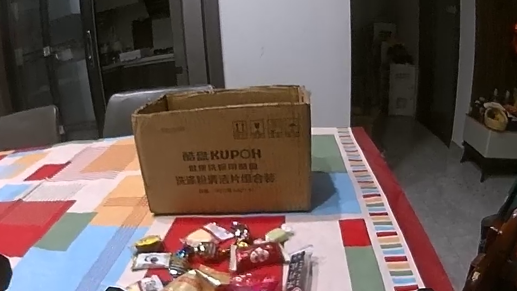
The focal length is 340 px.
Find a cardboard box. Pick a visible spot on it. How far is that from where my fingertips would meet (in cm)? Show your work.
Where the fingertips would meet: pixel (272, 282), depth ≈ 12.9 cm
Cardboard box: pixel (230, 152), depth ≈ 42.0 cm
Forward = object depth − fingertip depth = 42.0 − 12.9 = 29.1 cm
Right of the fingertips ≈ -5.1 cm
Down from the fingertips ≈ -8.3 cm
Straight-line distance = √(forward² + right² + down²) = √(29.1² + (-5.1)² + (-8.3)²) = 30.7 cm
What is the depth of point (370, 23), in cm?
348.3
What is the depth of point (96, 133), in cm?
178.4
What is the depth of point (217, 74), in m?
1.504
